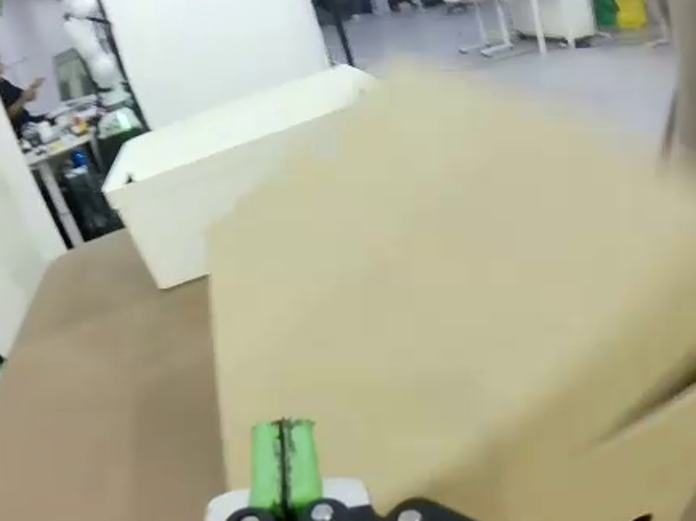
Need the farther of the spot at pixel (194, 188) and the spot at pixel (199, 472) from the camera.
The spot at pixel (194, 188), it's more distant.
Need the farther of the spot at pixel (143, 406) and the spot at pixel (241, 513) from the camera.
The spot at pixel (143, 406), it's more distant.
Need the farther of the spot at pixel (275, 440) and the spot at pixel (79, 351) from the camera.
The spot at pixel (79, 351), it's more distant.
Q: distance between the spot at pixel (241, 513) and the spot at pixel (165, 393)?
It comes to 40 centimetres.
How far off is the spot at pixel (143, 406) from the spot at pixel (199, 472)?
About 11 centimetres apart.
